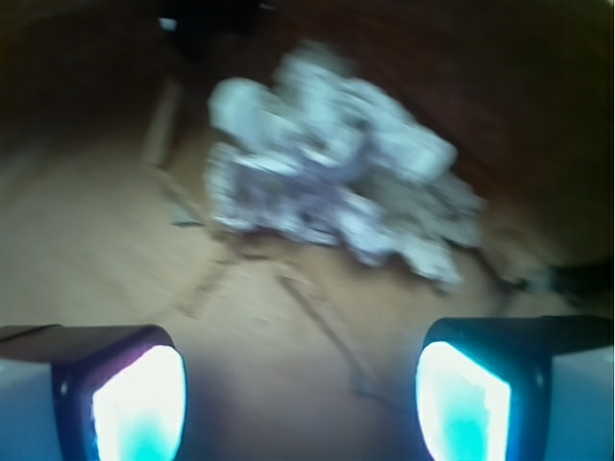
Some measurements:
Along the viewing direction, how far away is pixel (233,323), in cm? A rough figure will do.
10cm
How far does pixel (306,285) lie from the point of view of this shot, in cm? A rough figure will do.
10cm
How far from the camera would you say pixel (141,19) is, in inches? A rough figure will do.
4in
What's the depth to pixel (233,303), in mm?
100mm
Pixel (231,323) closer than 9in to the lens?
yes
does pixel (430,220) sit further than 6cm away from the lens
yes
